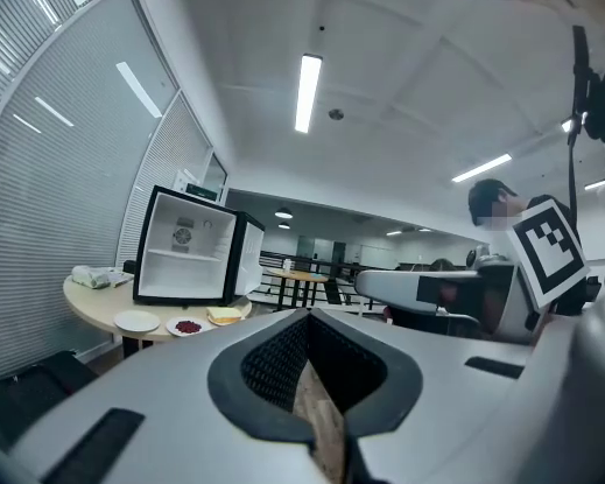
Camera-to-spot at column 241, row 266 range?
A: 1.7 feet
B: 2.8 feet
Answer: B: 2.8 feet
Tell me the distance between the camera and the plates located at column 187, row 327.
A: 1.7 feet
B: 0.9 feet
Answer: A: 1.7 feet
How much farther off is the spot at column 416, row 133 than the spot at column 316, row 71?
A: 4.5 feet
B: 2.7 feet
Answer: A: 4.5 feet
